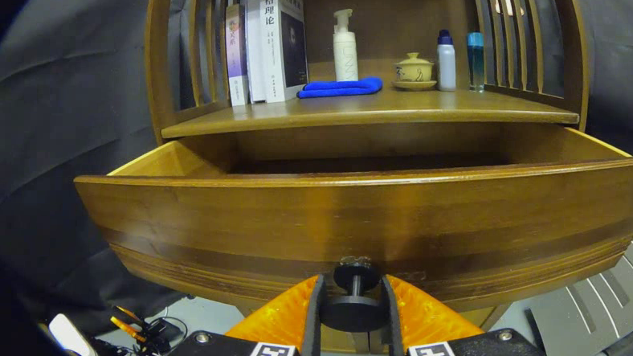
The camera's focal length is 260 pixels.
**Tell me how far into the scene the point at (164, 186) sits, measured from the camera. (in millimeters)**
About 149 mm

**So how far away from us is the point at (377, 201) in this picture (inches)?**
About 4.8 in

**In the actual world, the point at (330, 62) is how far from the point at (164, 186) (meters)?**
About 0.519 m

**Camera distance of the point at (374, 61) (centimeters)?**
About 52.7 cm

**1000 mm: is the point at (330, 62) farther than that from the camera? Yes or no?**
No

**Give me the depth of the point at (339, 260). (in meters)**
About 0.141 m

